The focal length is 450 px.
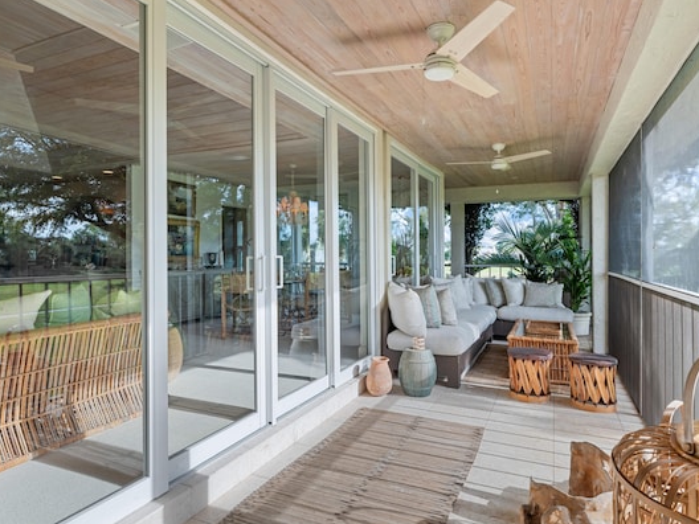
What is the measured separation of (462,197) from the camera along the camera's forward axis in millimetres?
8573

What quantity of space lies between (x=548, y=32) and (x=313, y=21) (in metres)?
1.40

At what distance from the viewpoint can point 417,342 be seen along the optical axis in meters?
4.08

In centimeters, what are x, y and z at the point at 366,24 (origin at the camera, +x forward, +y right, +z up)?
(259, 9, 137)

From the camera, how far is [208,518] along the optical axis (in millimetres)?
2083

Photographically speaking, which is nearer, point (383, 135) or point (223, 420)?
point (223, 420)

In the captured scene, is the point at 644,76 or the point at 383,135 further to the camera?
the point at 383,135

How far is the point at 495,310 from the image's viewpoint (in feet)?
21.5

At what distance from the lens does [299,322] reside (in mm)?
3351

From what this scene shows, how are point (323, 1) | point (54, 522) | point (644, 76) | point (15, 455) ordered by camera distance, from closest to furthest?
point (54, 522) < point (15, 455) < point (323, 1) < point (644, 76)

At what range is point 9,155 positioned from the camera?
7.85 feet

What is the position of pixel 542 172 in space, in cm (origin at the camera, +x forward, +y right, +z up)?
(716, 307, 142)

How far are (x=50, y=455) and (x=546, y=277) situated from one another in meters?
7.64

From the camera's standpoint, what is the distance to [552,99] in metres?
3.92

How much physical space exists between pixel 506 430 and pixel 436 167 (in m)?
4.49

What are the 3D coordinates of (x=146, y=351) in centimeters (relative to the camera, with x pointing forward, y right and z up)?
(202, -92, -41)

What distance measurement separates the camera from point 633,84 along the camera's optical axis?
291cm

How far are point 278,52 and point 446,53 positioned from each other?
1086mm

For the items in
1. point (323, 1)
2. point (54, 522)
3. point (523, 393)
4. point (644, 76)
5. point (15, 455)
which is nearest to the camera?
point (54, 522)

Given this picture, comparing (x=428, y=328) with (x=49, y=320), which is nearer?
(x=49, y=320)

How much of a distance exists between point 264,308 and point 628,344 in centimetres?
343

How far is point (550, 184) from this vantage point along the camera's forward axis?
26.6ft

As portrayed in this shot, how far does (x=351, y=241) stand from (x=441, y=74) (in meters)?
1.85
